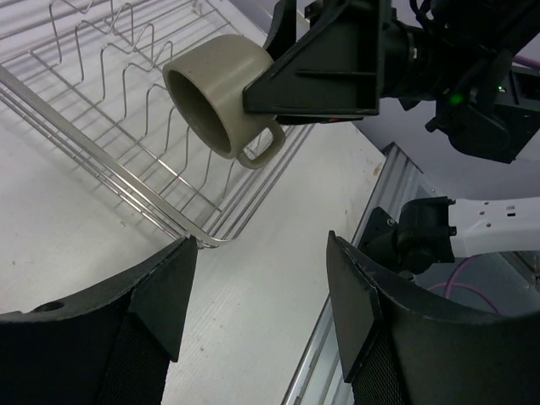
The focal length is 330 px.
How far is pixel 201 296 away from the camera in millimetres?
381

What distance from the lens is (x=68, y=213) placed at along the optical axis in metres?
0.34

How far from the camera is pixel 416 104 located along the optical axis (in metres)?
0.29

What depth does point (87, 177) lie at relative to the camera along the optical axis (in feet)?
1.21

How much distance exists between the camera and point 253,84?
18.6 cm

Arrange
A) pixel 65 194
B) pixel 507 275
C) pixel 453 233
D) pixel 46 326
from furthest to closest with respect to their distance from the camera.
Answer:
pixel 507 275 → pixel 453 233 → pixel 65 194 → pixel 46 326

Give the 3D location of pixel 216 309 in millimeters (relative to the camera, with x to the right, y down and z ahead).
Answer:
(-62, 124, 383)

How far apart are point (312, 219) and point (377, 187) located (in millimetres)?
192

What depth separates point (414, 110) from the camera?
663 mm

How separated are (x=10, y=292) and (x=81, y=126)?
194 mm

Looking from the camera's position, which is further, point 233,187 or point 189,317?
point 233,187

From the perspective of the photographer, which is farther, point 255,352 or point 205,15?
point 205,15

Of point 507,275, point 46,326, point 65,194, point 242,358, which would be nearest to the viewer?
point 46,326

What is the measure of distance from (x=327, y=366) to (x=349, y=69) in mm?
371

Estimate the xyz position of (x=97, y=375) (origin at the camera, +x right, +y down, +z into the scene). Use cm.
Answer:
(-3.6, 3.6, 6.8)

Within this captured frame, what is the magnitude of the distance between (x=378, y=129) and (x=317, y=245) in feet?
1.17

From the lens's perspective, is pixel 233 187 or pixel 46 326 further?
pixel 233 187

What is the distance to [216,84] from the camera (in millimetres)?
184

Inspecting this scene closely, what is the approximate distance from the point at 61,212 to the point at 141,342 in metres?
0.31

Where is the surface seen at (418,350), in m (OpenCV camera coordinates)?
(0.030, 0.030, 0.065)

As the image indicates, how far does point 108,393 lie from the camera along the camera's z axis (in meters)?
0.07

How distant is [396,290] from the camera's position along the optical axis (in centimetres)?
8.7
